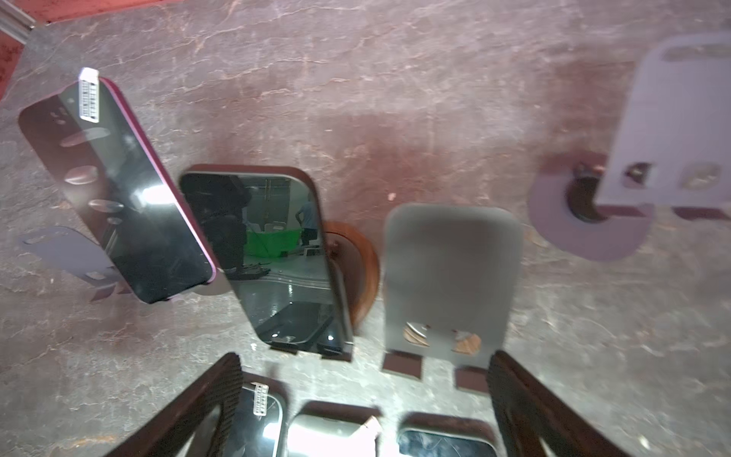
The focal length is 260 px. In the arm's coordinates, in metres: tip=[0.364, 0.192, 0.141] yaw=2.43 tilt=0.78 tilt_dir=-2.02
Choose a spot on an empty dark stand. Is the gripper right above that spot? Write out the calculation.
Empty dark stand: pixel (450, 277)
Where the gripper would land: (387, 340)
Error right in the picture ≈ 0.039 m
Error up in the picture ≈ 0.033 m
Picture right, in the arm's axes = (cos(yaw), sin(yaw)) = (cos(2.43), sin(2.43)) = (-0.757, 0.653)
Picture up, in the arm's axes = (-sin(yaw), cos(yaw)) = (-0.653, -0.757)
Move = error right × picture right + error up × picture up = 0.039 × (-0.757, 0.653) + 0.033 × (-0.653, -0.757) = (-0.051, 0.000) m
New position = tip + move = (0.364, 0.192) + (-0.051, 0.000) = (0.313, 0.192) m
Length of the move = √((-0.051)² + 0.000²) = 0.051 m
Lined up (within 0.02 m)? 0.051 ≥ 0.02, so no
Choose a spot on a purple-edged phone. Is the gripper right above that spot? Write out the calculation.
Purple-edged phone: pixel (115, 189)
Where the gripper would land: (387, 340)
Error right in the picture ≈ -0.181 m
Error up in the picture ≈ 0.094 m
Picture right, in the arm's axes = (cos(yaw), sin(yaw)) = (cos(2.43), sin(2.43)) = (-0.757, 0.653)
Picture up, in the arm's axes = (-sin(yaw), cos(yaw)) = (-0.653, -0.757)
Move = error right × picture right + error up × picture up = -0.181 × (-0.757, 0.653) + 0.094 × (-0.653, -0.757) = (0.076, -0.189) m
New position = tip + move = (0.364, 0.192) + (0.076, -0.189) = (0.440, 0.003) m
Length of the move = √(0.076² + (-0.189)²) = 0.204 m
Lined up (within 0.02 m)? 0.204 ≥ 0.02, so no
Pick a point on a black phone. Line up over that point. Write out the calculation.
Black phone: pixel (273, 257)
Where the gripper would land: (387, 340)
Error right in the picture ≈ -0.056 m
Error up in the picture ≈ 0.045 m
Picture right, in the arm's axes = (cos(yaw), sin(yaw)) = (cos(2.43), sin(2.43)) = (-0.757, 0.653)
Picture up, in the arm's axes = (-sin(yaw), cos(yaw)) = (-0.653, -0.757)
Move = error right × picture right + error up × picture up = -0.056 × (-0.757, 0.653) + 0.045 × (-0.653, -0.757) = (0.013, -0.071) m
New position = tip + move = (0.364, 0.192) + (0.013, -0.071) = (0.377, 0.121) m
Length of the move = √(0.013² + (-0.071)²) = 0.072 m
Already lined up (within 0.02 m)? 0.072 ≥ 0.02, so no
